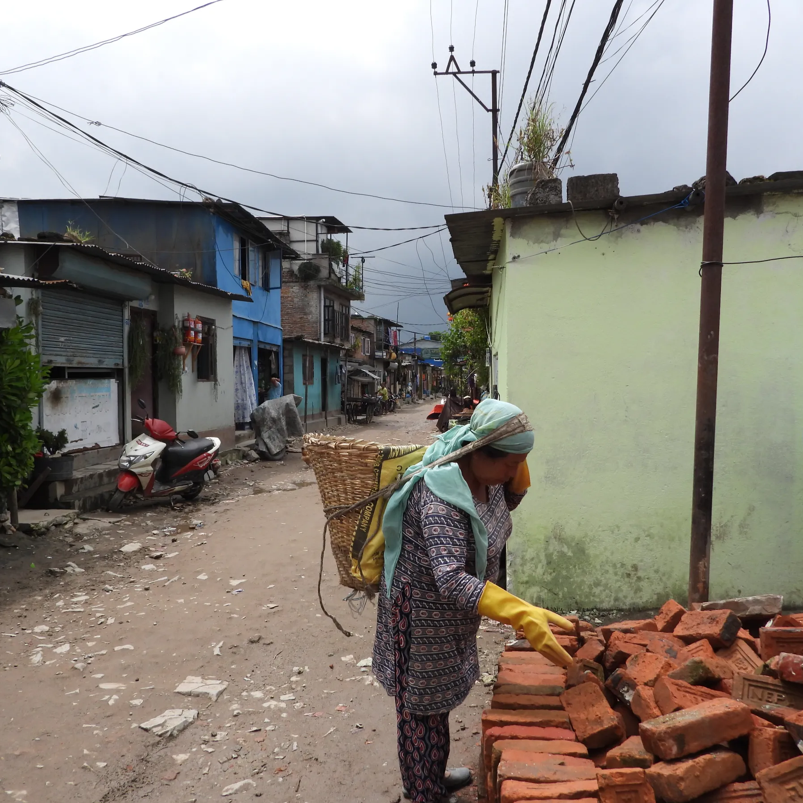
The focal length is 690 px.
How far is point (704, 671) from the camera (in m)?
2.521
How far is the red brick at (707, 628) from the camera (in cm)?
288.5
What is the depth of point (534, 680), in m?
2.885
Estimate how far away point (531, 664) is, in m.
3.049
